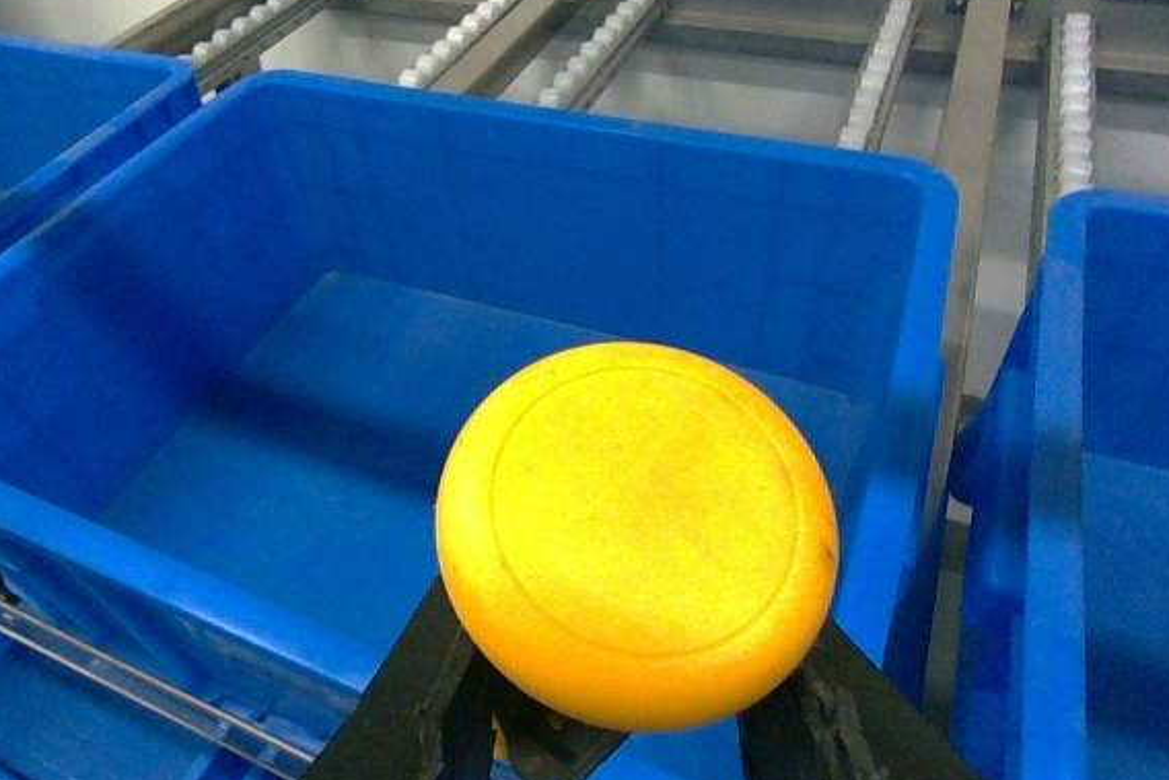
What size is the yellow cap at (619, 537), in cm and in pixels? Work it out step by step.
Physical span ≈ 3.6 cm
Endpoints: (437, 537), (836, 537)
Span in the image = 836 - 437 = 399 px
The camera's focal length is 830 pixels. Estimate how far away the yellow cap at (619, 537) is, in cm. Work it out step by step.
Depth = focal length × physical span / span in the image = 830 × 3.6 / 399 = 7.5 cm
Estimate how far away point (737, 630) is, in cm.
6.7
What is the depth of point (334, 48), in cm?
123.7
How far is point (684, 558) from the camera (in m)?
0.070
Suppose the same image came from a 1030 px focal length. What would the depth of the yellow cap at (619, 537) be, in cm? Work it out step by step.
Depth = focal length × physical span / span in the image = 1030 × 3.6 / 399 = 9.3 cm
